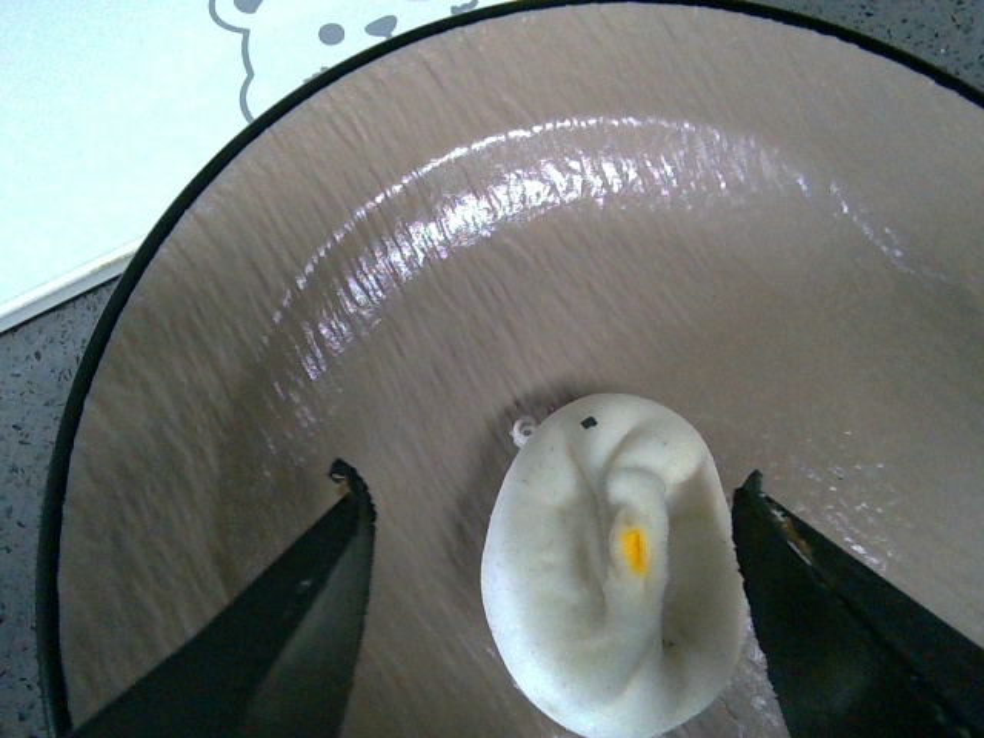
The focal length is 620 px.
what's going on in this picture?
two dark gripper fingers are reaching over a pale, dumpling-like piece with an orange spot, sitting in a round brownish dish with a dark rim.
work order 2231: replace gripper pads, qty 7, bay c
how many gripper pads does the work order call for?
7 gripper pads
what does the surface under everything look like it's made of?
it looks like speckled grey stone or a stone-like composite.
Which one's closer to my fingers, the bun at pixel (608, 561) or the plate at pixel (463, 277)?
the bun
